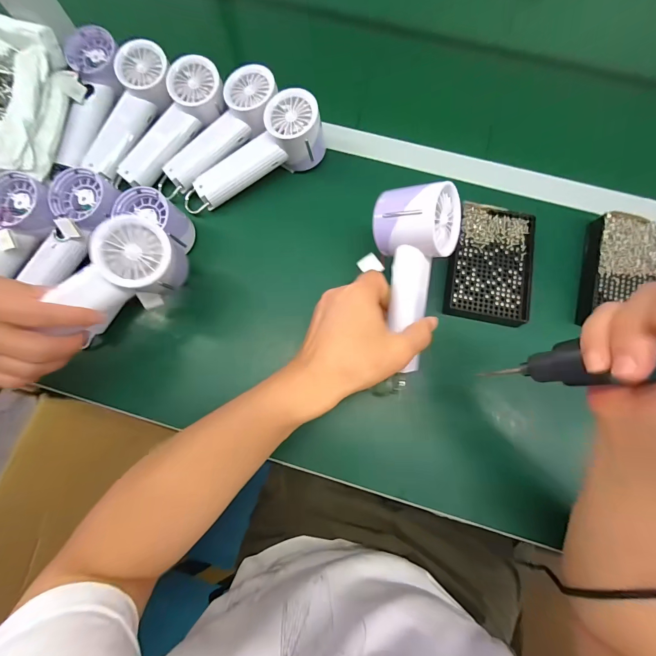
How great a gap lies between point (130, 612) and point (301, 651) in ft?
0.443

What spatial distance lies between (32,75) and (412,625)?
72.1 centimetres

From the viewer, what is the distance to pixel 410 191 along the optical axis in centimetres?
27.8

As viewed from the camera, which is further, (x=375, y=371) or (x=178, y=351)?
(x=178, y=351)

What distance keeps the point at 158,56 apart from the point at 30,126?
0.563 feet

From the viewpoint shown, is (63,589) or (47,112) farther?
(47,112)

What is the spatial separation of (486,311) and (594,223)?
0.585 feet

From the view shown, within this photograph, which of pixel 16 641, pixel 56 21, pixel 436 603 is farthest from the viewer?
pixel 56 21

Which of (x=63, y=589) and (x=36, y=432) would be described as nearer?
(x=63, y=589)

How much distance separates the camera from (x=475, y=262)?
0.375 meters

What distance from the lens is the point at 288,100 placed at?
0.365 m

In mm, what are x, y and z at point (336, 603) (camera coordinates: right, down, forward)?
(8, 268, 307)

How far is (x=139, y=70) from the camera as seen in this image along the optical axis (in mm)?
388

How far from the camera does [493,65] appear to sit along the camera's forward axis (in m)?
0.441

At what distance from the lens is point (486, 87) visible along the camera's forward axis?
1.503ft

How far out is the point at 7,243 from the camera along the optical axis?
341mm

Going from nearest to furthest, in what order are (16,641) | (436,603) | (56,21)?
(16,641) < (436,603) < (56,21)

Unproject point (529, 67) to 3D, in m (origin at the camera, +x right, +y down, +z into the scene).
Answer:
(0.276, -0.358, 0.434)

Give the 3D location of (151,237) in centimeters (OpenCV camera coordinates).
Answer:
(-15.8, -8.1, 28.2)

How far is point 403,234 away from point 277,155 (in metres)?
0.206

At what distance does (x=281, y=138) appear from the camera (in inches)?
14.26

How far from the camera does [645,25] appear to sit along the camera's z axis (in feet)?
1.773

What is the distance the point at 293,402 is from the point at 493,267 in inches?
11.29
